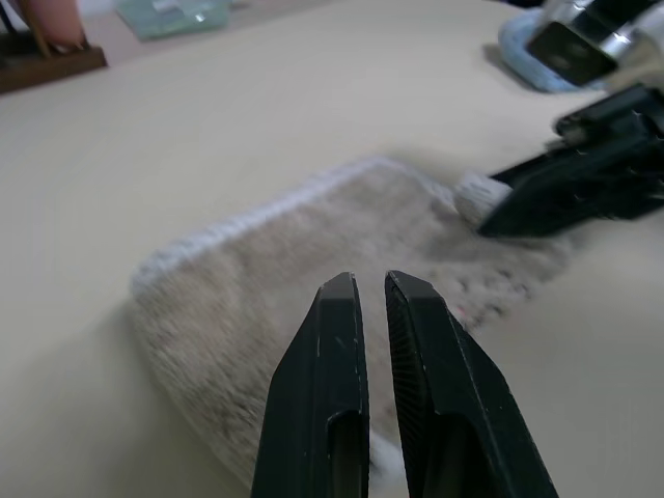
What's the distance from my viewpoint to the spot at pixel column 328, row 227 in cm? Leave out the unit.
22.1
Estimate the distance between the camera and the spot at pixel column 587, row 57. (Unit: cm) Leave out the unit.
19.3
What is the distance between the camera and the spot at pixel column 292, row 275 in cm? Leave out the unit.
19.4
